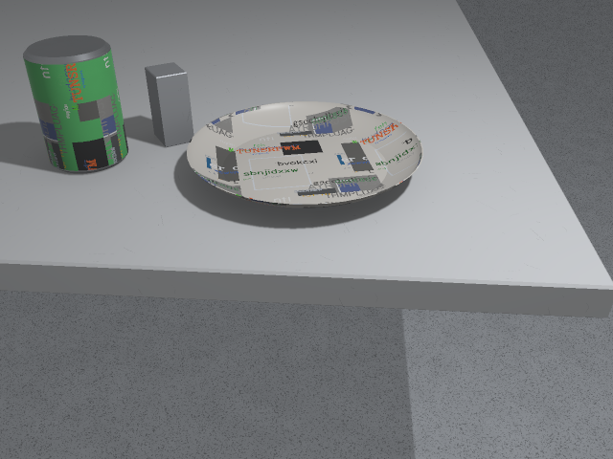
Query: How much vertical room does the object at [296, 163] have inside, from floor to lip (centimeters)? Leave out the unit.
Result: 2.0
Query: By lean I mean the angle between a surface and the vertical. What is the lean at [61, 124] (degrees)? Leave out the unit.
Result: 0
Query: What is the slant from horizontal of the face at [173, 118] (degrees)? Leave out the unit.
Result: 90
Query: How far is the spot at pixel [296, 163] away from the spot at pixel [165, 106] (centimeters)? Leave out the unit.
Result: 14.2
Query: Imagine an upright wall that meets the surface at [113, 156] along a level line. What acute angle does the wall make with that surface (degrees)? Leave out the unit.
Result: 0
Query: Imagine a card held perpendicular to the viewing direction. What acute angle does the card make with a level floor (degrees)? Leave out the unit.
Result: 57
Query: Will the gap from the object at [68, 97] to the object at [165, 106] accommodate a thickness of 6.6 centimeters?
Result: no
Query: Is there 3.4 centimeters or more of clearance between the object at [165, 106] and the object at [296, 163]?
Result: no
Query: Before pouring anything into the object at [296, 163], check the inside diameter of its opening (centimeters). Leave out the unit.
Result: 21.4
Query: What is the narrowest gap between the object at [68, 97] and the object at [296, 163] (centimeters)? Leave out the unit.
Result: 6.6
